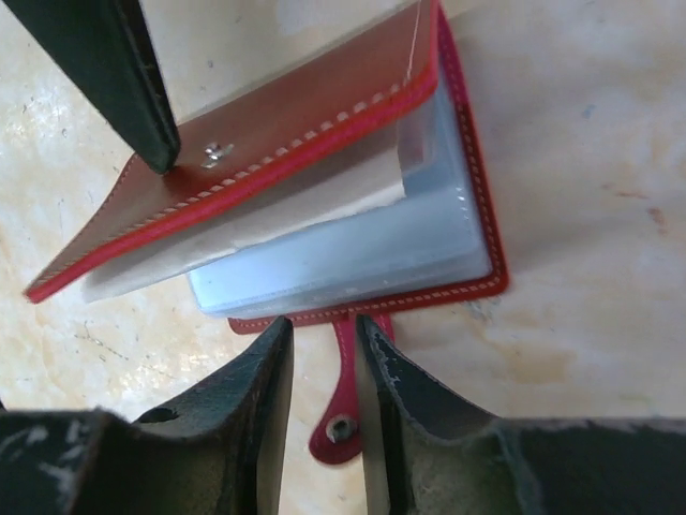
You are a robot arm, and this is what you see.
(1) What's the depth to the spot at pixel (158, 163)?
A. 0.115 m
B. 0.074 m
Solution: A
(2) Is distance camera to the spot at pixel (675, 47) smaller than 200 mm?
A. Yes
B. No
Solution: A
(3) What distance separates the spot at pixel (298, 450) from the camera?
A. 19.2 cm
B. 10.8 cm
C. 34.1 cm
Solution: A
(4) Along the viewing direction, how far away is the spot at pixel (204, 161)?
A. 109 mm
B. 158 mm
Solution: A
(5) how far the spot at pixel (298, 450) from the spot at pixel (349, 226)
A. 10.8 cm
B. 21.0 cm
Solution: A
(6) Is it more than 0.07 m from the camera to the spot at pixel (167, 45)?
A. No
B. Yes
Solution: B
